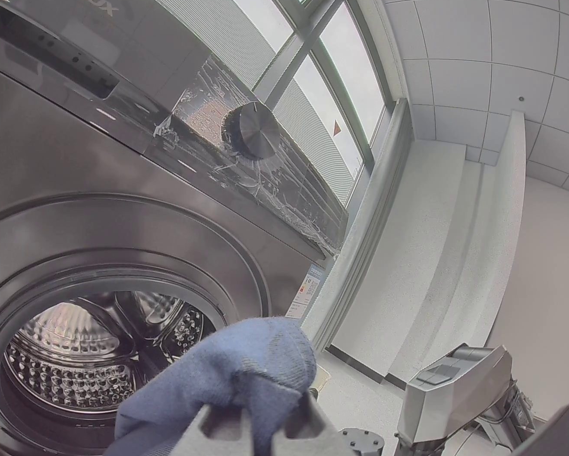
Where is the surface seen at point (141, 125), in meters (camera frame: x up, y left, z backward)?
(0.080, 0.108, -0.142)

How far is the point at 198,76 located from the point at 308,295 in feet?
1.226

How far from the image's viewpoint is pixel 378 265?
239.8cm

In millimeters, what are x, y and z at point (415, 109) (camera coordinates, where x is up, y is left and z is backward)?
(1381, -1560, -2276)

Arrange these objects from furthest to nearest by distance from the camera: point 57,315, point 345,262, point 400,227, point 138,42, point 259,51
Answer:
point 400,227 → point 345,262 → point 259,51 → point 57,315 → point 138,42

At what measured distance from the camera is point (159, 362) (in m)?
0.416

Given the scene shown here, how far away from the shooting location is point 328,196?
1.207ft

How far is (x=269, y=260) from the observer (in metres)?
0.298

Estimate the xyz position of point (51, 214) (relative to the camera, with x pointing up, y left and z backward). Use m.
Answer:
(0.012, 0.171, -0.112)

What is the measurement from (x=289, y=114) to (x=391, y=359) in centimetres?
243.1

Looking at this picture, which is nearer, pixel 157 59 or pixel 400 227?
pixel 157 59

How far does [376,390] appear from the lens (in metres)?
1.756

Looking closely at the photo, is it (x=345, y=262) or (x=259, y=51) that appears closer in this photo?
(x=259, y=51)

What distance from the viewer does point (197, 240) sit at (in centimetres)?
22.0

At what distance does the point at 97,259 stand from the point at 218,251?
125 mm

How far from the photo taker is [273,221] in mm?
279

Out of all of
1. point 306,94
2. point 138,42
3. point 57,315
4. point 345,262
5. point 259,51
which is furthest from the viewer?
point 345,262

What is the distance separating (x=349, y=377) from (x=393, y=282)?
107.7 centimetres

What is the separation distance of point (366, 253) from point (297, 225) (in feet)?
6.859

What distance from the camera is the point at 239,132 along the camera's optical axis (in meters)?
0.197

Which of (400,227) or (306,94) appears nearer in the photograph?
(306,94)

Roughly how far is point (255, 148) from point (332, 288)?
189.0 cm

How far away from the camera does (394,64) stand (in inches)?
72.12
